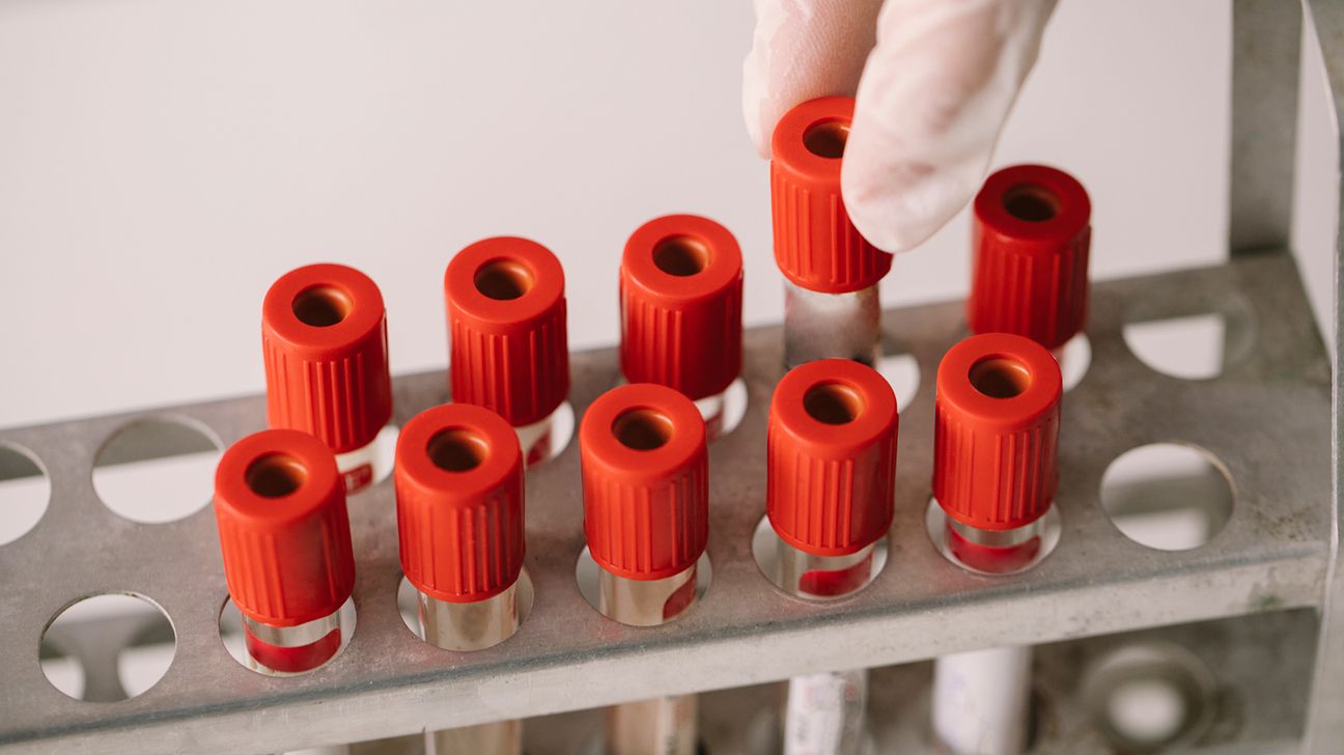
the blood sample tube at (828, 520) depth from viewpoint (cm)	35.3
the ribbed red cap at (284, 528) actual length (cm)	2.2
object width the blood sample tube at (828, 520) (cm)	1.4
camera-to-rack hole at (1167, 496) distance (cm)	45.6
sensor-to-ribbed red cap at (284, 528) distance (cm)	34.1
gripper opening for the rack hole at (1167, 496) (cm)	1.6
